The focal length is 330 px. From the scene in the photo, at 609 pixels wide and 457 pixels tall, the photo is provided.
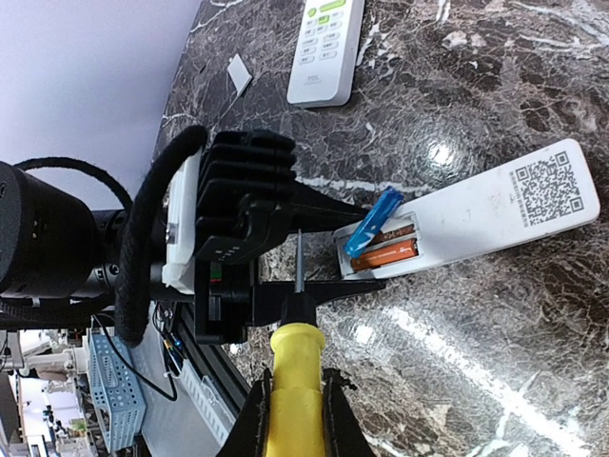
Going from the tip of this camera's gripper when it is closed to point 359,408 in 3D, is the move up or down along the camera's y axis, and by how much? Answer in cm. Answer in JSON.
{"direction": "down", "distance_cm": 7.3}

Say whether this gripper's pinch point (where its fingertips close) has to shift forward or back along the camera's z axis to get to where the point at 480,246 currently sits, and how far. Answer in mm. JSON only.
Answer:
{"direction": "forward", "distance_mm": 39}

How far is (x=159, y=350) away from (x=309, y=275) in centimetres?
37.7

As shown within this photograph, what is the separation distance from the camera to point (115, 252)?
15.8 centimetres

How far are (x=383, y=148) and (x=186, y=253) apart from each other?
0.148m

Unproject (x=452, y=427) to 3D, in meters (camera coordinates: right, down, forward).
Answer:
(0.091, 0.114, 0.150)

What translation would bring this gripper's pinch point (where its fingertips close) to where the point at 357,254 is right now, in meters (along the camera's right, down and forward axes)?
(0.033, -0.038, 0.081)

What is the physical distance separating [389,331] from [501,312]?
0.071 metres

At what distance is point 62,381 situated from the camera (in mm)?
2378

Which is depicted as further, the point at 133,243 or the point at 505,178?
the point at 505,178

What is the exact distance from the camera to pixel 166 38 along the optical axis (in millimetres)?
497

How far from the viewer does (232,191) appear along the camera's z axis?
0.085 metres

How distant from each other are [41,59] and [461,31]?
0.600 m

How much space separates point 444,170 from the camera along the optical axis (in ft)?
0.549

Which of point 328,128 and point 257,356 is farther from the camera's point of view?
point 257,356

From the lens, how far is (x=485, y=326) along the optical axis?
145mm

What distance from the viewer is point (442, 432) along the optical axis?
0.153 meters

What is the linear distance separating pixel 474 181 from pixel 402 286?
0.254ft

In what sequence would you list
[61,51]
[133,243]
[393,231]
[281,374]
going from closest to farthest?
[133,243], [281,374], [393,231], [61,51]

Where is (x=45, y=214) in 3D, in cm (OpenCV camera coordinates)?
(-10.0, -0.6, 10.4)

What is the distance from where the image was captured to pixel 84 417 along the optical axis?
2.413m

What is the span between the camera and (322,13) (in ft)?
0.722

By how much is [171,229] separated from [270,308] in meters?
0.072

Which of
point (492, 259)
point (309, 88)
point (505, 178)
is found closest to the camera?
point (505, 178)

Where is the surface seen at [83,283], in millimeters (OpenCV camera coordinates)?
(-108, 27, 141)

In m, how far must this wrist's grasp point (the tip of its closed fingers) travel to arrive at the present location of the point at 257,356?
0.208

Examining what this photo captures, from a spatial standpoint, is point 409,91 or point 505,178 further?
point 409,91
